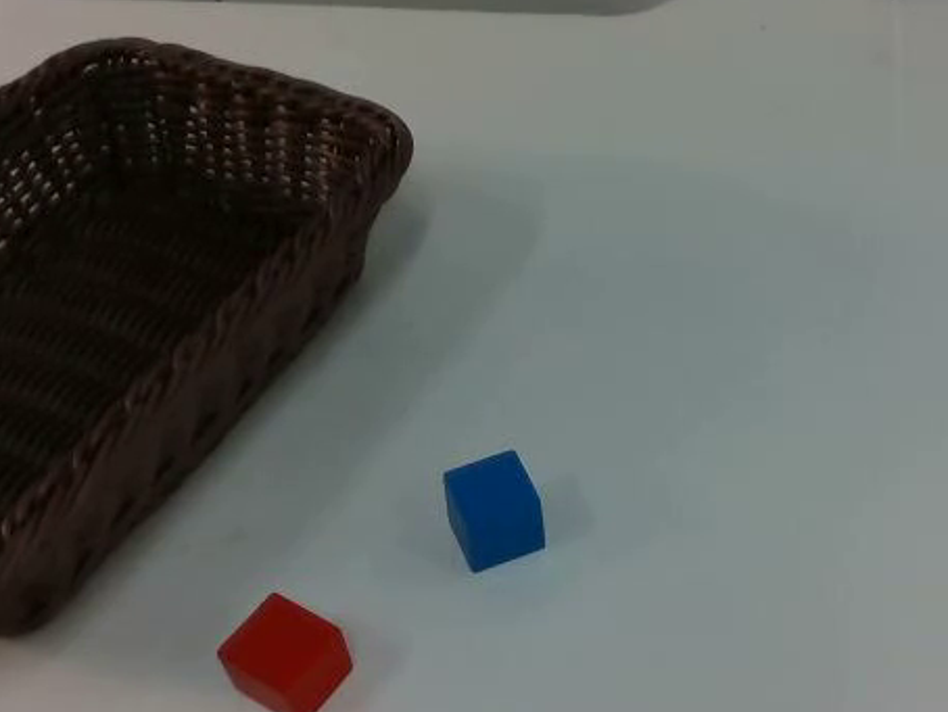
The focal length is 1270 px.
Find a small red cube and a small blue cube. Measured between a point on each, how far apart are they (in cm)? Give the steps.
Small red cube: pixel (287, 656), depth ≈ 42.2 cm
Small blue cube: pixel (493, 512), depth ≈ 45.5 cm
Offset across the image ≈ 8.1 cm
Depth offset = 45.5 - 42.2 = 3.3 cm
Straight-line distance = √(offset across the image² + depth offset²) = √(8.1² + 3.3²) = 8.7 cm
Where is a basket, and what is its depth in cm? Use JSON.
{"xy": [272, 318], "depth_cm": 48.3}
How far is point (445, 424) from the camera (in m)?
0.523
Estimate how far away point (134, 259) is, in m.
0.571
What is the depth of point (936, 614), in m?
0.456
